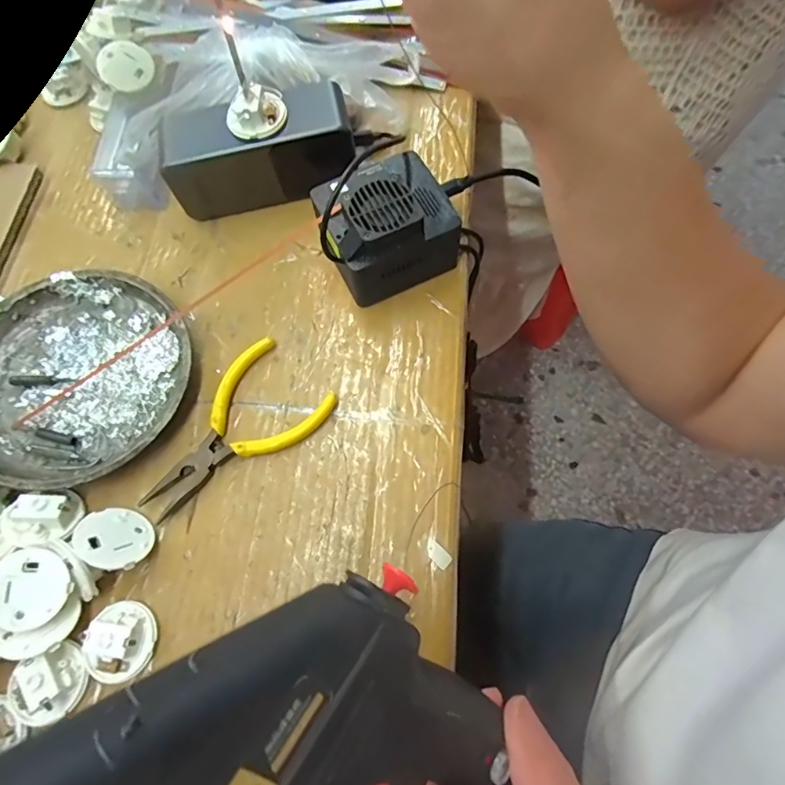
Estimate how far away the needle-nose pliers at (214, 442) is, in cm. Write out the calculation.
Edge pixels: (139, 505), (335, 393)
Real size across the line of sight ≈ 13.8 cm
Size in pixels = √((335 − 139)² + (505 − 393)²) = 226 px
Focal length ≈ 490 px
Depth = focal length × real size ÷ size in pixels = 490 × 13.8 ÷ 226 = 29.9 cm
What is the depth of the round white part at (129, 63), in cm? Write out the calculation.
Edge pixels: (95, 66), (155, 66)
Real size across the line of sight ≈ 4.5 cm
Size in pixels = 155 − 95 = 60 px
Depth = focal length × real size ÷ size in pixels = 490 × 4.5 ÷ 60 = 36.8 cm
